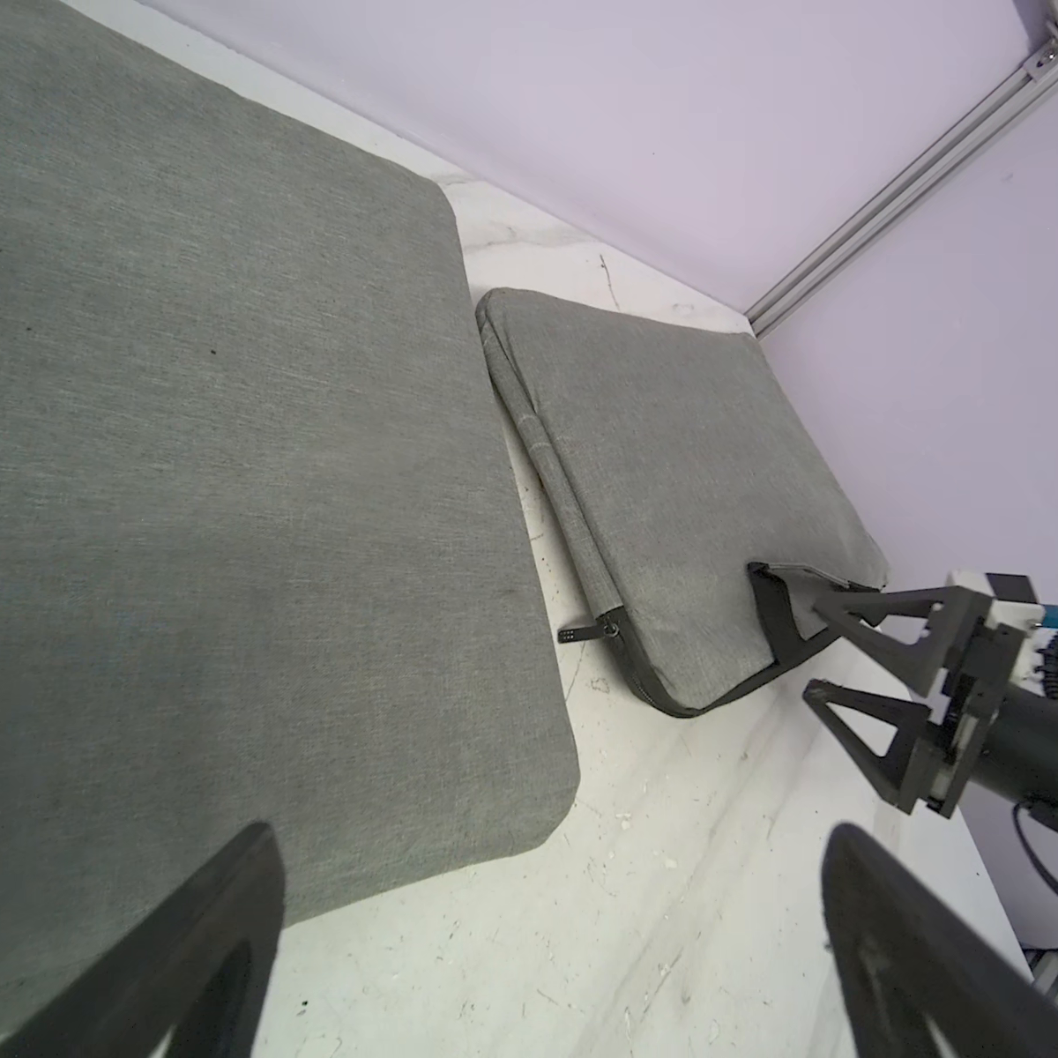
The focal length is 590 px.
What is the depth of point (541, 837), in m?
0.264
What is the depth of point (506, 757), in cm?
26.1
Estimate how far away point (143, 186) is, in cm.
25.4
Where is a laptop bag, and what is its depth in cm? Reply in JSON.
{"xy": [673, 477], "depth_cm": 44.2}
